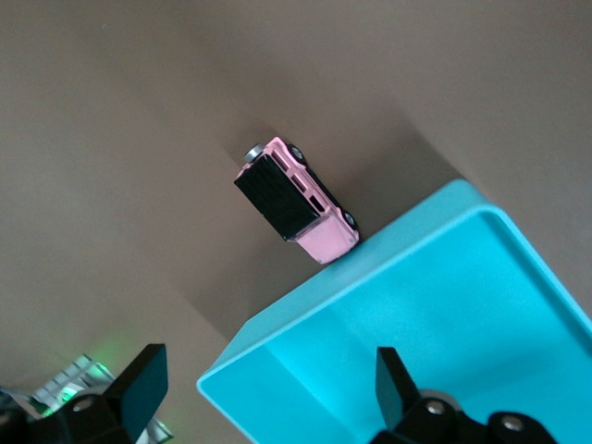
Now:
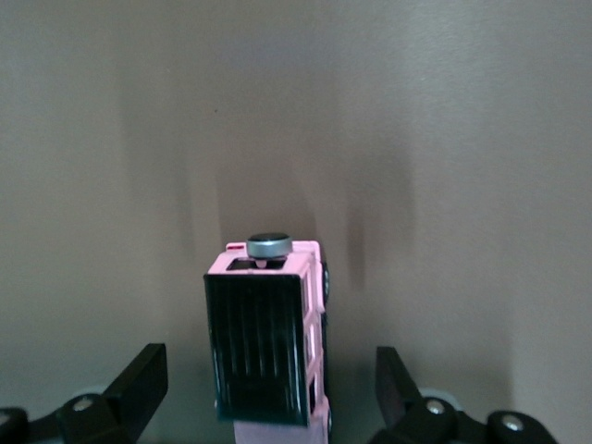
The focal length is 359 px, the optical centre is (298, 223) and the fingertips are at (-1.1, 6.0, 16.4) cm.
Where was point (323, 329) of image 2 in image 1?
[313, 177]
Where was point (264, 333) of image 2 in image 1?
[271, 187]
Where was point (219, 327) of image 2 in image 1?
[254, 199]
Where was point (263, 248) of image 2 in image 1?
[251, 154]
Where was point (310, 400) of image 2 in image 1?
[314, 205]
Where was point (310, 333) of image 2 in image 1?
[295, 177]
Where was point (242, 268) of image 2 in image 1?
[247, 169]
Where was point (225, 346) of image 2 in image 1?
[261, 205]
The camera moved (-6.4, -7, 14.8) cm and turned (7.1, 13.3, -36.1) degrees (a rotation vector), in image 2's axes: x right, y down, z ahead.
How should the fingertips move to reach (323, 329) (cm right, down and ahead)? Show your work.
Match in image 1: (313, 177)
Lens distortion: small
Without the rotation = (313, 177) rotated by (-7.1, -13.3, 36.1) degrees = (245, 211)
Parallax in y = 211 - 329 = -118 px
Pixels from centre = 211 - 223 = -12 px
Depth = (focal length * move down - pixels from centre * move ahead) / parallax = (359 * (-7) - (-12) * 14.8) / (-118) = (-2513 - (-177.6)) / (-118) = -2335.4 / (-118) = 19.8 cm
Right of the camera = (x - centre x) * depth / focal length = (323 - 298) * 19.8 / 359 = 1.4 cm
Down from the camera = (y - centre y) * depth / focal length = (329 - 223) * 19.8 / 359 = 5.8 cm
From the fingertips = (right, down, depth) - fingertips = (1.4, 5.8, 19.8) - (-1.1, 6.0, 16.4) = (2.5, -0.2, 3.4) cm
Between the fingers? no
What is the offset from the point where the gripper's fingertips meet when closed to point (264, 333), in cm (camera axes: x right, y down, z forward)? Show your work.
Match in image 1: (271, 187)
Lens distortion: small
Without the rotation = (271, 187) rotated by (-7.1, -13.3, 36.1) degrees = (204, 193)
Parallax in y = 193 - 333 = -140 px
Pixels from centre = 193 - 223 = -30 px
Depth = (focal length * move down - pixels from centre * move ahead) / parallax = (359 * (-7) - (-30) * 14.8) / (-140) = (-2513 - (-444)) / (-140) = -2069 / (-140) = 14.8 cm
Right of the camera = (x - centre x) * depth / focal length = (264 - 298) * 14.8 / 359 = -1.4 cm
Down from the camera = (y - centre y) * depth / focal length = (333 - 223) * 14.8 / 359 = 4.5 cm
From the fingertips = (right, down, depth) - fingertips = (-1.4, 4.5, 14.8) - (-1.1, 6.0, 16.4) = (-0.3, -1.5, -1.6) cm
Between the fingers? maybe
